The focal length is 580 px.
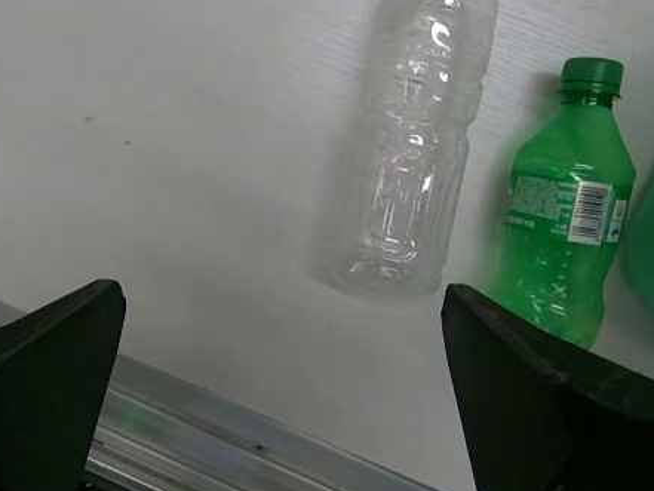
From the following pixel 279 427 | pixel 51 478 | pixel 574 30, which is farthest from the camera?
pixel 279 427

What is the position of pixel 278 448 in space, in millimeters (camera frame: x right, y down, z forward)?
(-33, 135, 388)

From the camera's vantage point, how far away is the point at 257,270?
36.5cm

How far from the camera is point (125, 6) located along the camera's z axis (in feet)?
1.104

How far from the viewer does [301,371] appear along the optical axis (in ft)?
1.237

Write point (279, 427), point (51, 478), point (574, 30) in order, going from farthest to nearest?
point (279, 427) → point (574, 30) → point (51, 478)

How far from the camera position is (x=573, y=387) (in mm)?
83

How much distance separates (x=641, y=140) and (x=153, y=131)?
0.292 m

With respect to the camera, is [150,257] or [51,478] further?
[150,257]

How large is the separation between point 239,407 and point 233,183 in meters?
0.147

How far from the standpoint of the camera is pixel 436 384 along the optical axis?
14.88 inches

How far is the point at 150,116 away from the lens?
0.348 m

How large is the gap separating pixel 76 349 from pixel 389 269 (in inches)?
10.11

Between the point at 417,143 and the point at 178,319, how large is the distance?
0.608 feet

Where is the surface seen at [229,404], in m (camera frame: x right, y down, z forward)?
(-0.065, 0.104, 0.383)

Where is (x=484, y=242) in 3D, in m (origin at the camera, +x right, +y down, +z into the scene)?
(0.096, -0.002, 0.361)

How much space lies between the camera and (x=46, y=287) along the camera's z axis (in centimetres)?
36.8

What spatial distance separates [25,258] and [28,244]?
1.0 cm

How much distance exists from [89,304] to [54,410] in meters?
0.025

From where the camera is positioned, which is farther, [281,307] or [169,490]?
[169,490]

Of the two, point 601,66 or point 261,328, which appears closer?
point 601,66

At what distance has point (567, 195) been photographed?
0.972ft

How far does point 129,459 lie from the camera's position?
15.40 inches
